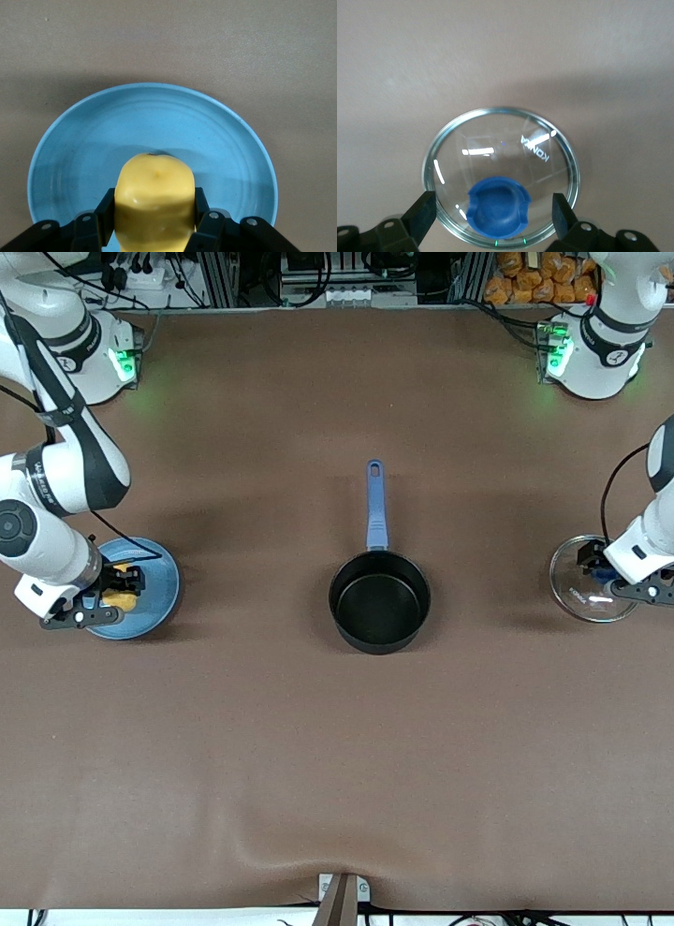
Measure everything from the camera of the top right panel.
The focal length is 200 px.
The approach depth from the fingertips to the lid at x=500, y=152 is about 6.2 cm.
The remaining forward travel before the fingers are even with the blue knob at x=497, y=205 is 1.3 cm.
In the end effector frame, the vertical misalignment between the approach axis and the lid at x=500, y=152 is 3.0 cm up.
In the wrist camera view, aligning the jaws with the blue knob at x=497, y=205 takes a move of 0.2 cm right and 0.7 cm down.
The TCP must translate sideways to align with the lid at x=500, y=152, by 0.4 cm right.
